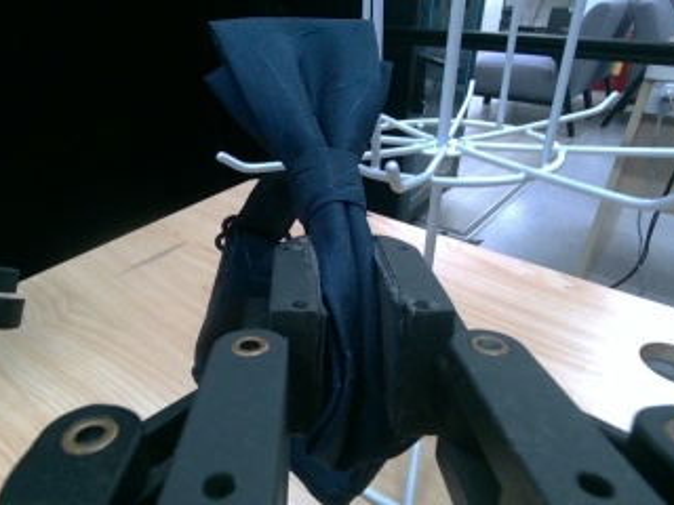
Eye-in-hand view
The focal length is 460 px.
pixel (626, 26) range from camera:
284 centimeters
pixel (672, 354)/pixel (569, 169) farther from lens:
pixel (569, 169)
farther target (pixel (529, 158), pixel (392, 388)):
pixel (529, 158)
